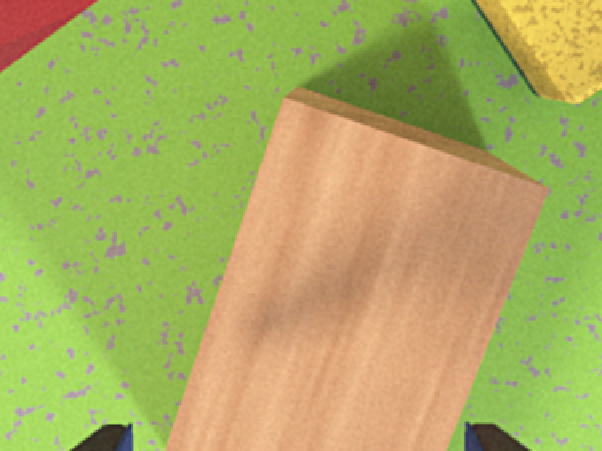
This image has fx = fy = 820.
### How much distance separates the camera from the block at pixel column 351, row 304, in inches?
The camera is 7.4 inches from the block at pixel column 351, row 304.

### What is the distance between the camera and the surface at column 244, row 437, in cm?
Around 19.6 centimetres.

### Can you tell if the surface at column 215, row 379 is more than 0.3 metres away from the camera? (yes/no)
No

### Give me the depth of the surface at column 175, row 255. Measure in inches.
It's roughly 10.3 inches from the lens.

